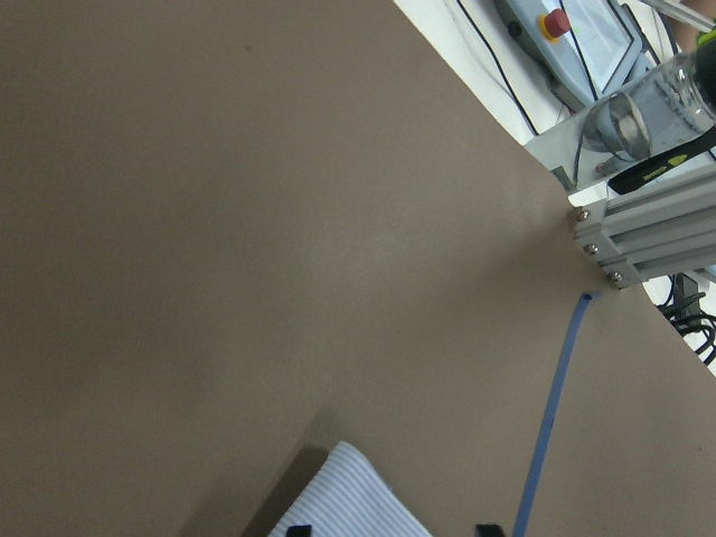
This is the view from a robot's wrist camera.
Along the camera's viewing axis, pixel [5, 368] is 18 cm out.
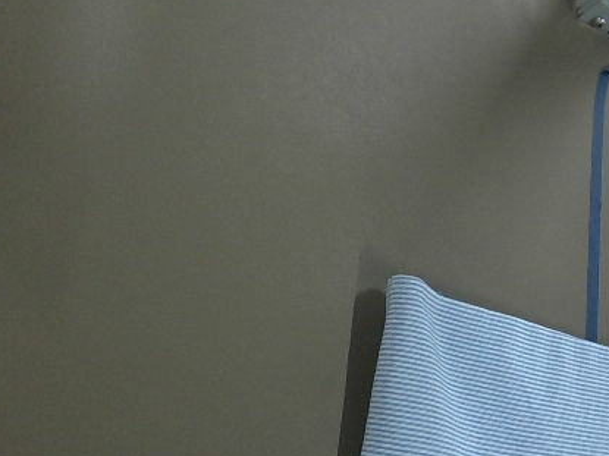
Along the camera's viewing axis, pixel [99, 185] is 31 cm out.
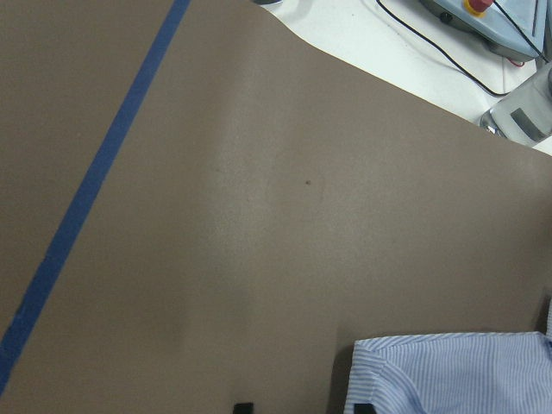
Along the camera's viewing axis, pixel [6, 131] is 21 cm out.
